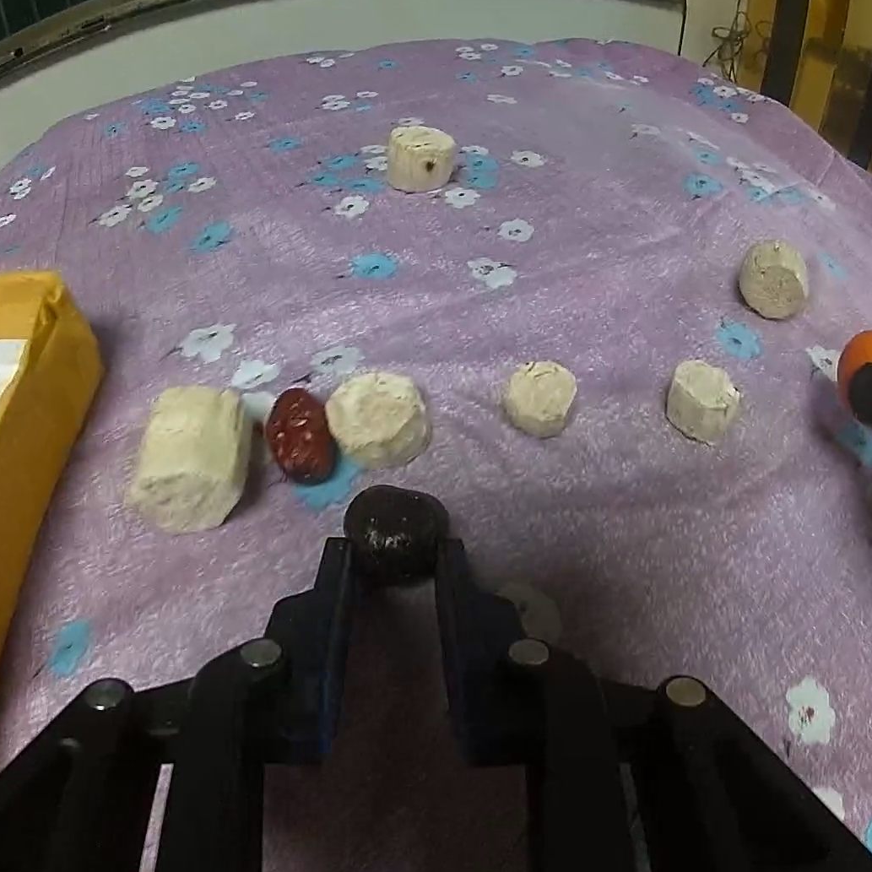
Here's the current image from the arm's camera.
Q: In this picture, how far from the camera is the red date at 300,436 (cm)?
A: about 13.9 cm
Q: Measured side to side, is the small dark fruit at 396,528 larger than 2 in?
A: no
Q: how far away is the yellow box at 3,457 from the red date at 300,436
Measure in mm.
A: about 88 mm
